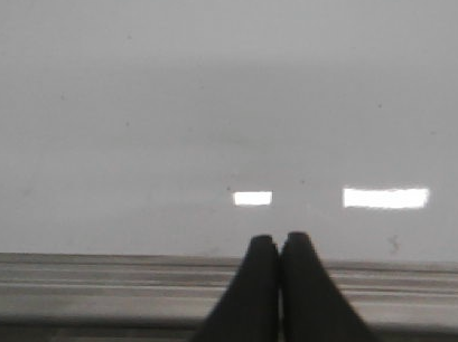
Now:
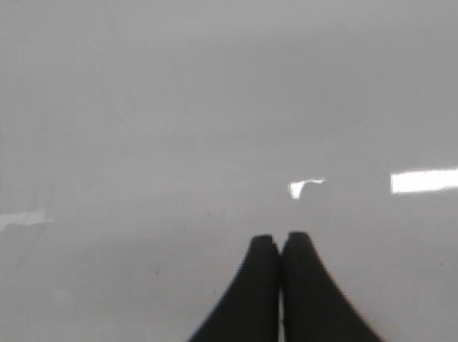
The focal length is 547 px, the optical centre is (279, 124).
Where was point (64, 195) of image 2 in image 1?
out of view
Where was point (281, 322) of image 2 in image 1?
on the gripper
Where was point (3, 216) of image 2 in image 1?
out of view
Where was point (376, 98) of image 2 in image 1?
out of view
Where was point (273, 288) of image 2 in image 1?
on the gripper
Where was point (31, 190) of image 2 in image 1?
out of view
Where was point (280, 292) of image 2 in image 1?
on the gripper
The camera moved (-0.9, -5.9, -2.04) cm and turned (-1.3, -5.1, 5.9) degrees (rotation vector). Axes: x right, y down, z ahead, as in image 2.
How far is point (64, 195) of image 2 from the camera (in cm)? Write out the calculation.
Same point in image 1: out of view, so can't triangulate
Estimated depth ~ 20.1 cm
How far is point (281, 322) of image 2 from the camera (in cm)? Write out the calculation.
Same point in image 1: it moves with the camera, so can't triangulate
Estimated depth ~ 8.7 cm
